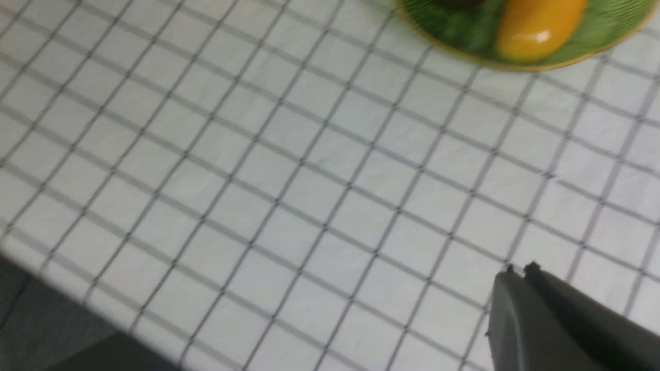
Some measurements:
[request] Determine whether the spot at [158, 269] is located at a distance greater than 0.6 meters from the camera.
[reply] no
